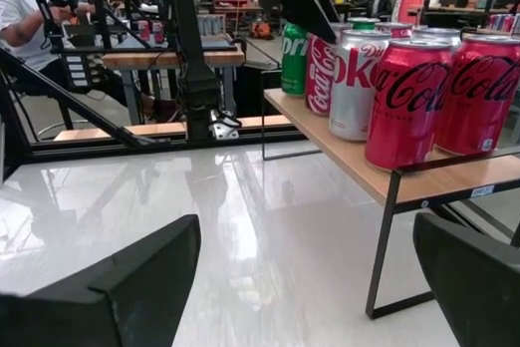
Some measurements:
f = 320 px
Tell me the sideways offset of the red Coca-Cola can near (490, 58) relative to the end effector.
right 19.2 centimeters
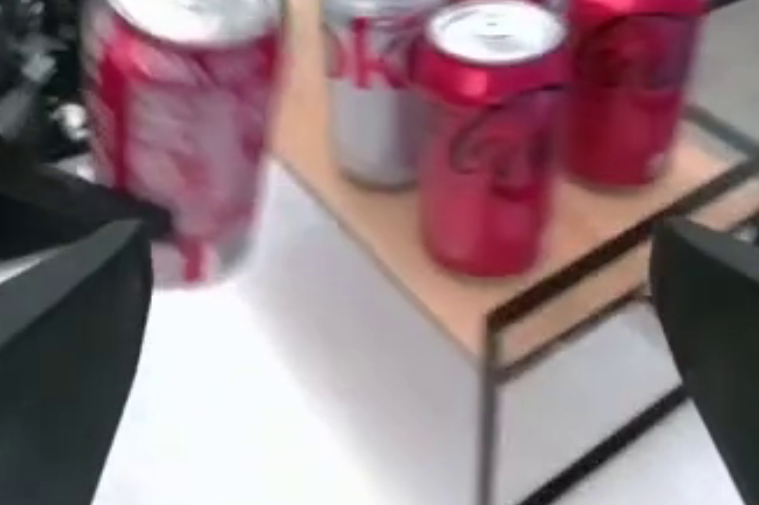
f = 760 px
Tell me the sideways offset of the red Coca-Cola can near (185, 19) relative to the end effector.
left 5.5 centimeters
